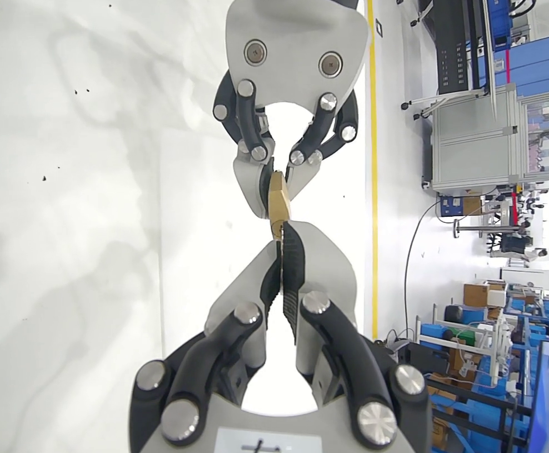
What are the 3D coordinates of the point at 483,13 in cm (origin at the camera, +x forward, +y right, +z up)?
(204.4, 168.9, 173.0)

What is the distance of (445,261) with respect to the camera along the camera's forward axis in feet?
11.071

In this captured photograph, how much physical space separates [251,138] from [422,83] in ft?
11.133

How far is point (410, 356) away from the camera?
2004mm

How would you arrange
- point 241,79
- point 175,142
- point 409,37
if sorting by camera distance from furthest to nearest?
point 409,37, point 175,142, point 241,79

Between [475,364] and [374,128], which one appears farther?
[475,364]

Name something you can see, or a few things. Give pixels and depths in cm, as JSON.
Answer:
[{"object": "brass lock", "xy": [278, 208], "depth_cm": 15.0}, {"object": "white table", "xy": [49, 238], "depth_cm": 19.4}]

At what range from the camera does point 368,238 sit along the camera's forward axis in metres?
1.983

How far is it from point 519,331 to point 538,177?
2.706m

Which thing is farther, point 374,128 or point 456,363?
point 456,363

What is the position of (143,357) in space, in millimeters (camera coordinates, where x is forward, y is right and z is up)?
(236, -122, -123)

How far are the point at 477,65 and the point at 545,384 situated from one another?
241.9 centimetres

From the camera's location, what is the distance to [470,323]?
3.325m

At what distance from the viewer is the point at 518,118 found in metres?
2.243

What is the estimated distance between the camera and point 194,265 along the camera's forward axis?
272 mm

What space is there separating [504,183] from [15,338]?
3171 mm

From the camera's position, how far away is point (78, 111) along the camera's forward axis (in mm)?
209

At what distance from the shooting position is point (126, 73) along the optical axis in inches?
9.22
